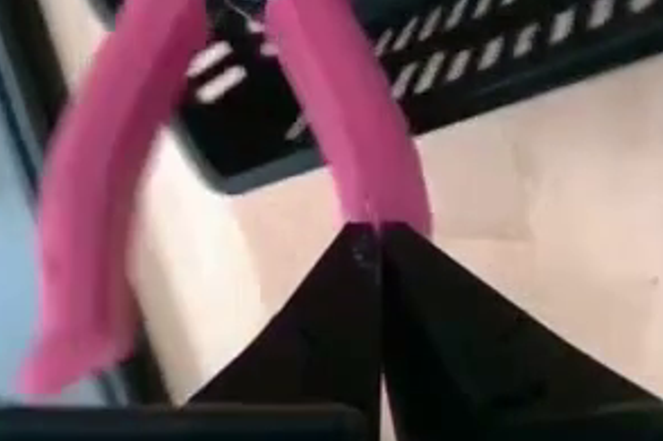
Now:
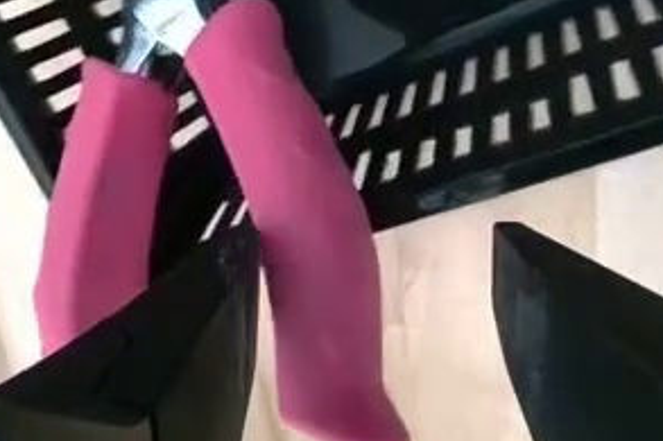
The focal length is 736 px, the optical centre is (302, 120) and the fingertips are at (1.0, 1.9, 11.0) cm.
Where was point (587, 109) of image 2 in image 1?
[645, 4]
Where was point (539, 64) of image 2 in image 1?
out of view
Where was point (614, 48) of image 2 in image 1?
out of view
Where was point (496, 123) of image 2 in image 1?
[558, 20]
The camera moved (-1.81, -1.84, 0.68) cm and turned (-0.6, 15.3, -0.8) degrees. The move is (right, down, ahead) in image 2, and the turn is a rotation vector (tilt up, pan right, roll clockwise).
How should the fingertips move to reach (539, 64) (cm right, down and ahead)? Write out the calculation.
Same point in image 1: out of view, so can't triangulate
Estimated depth ≈ 13.9 cm
Right of the camera = (x - centre x) · depth / focal length = (539 - 302) · 13.9 / 736 = 4.5 cm
Down from the camera = (y - centre y) · depth / focal length = (64 - 120) · 13.9 / 736 = -1.1 cm
From the fingertips = (right, down, depth) - fingertips = (4.5, -1.1, 13.9) - (1.0, 1.9, 11.0) = (3.5, -3.0, 2.9) cm
Between the fingers? no
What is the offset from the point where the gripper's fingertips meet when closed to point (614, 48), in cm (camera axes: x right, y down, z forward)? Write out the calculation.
Same point in image 1: out of view, so can't triangulate
Estimated depth ≈ 13.0 cm
Right of the camera = (x - centre x) · depth / focal length = (614 - 302) · 13.0 / 736 = 5.5 cm
Down from the camera = (y - centre y) · depth / focal length = (48 - 120) · 13.0 / 736 = -1.3 cm
From the fingertips = (right, down, depth) - fingertips = (5.5, -1.3, 13.0) - (1.0, 1.9, 11.0) = (4.5, -3.2, 2.0) cm
Between the fingers? no
